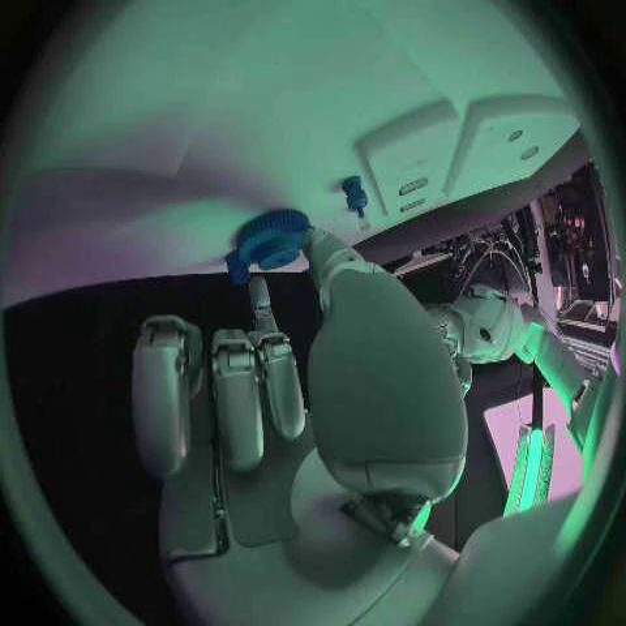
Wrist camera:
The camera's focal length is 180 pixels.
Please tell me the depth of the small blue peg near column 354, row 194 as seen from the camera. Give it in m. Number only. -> 0.100
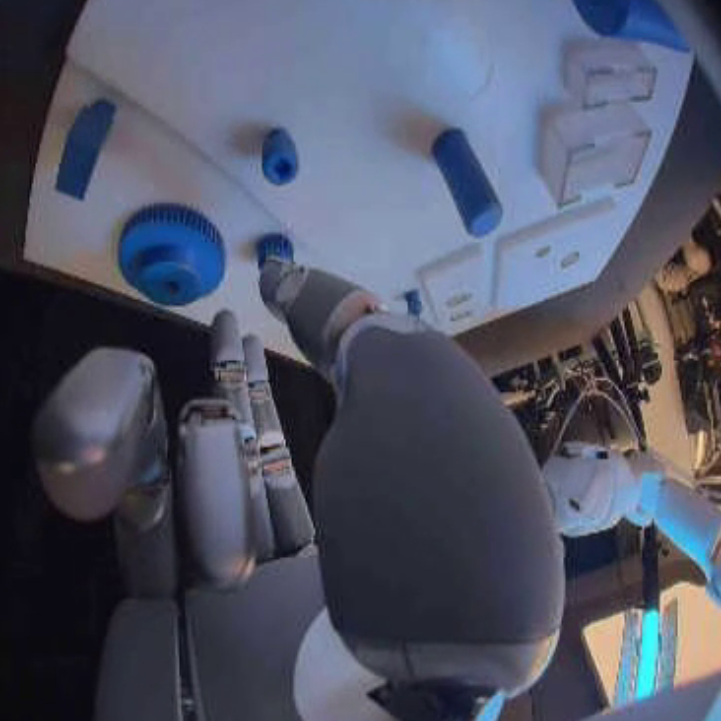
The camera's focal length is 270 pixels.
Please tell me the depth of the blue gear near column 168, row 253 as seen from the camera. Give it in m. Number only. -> 0.103
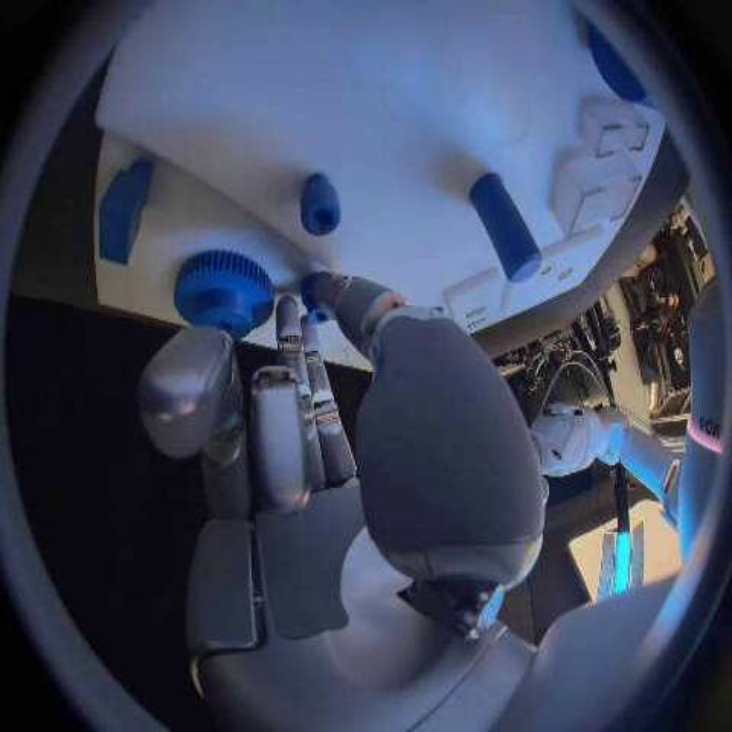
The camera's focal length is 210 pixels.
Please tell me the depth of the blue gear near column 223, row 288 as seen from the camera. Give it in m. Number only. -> 0.090
